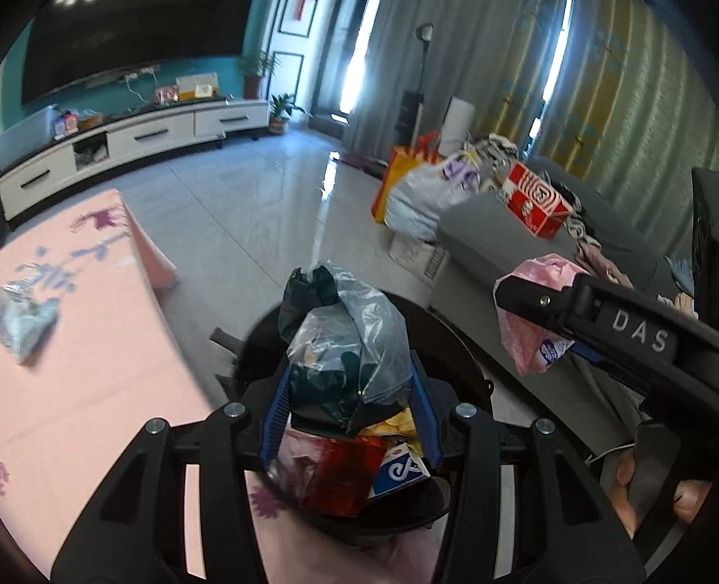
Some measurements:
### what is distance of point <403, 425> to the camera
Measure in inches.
9.4

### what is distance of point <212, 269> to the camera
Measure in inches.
31.9

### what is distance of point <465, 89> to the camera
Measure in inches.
50.5

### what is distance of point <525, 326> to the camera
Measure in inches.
4.5

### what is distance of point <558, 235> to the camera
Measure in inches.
26.4

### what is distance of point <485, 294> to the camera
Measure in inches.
23.8

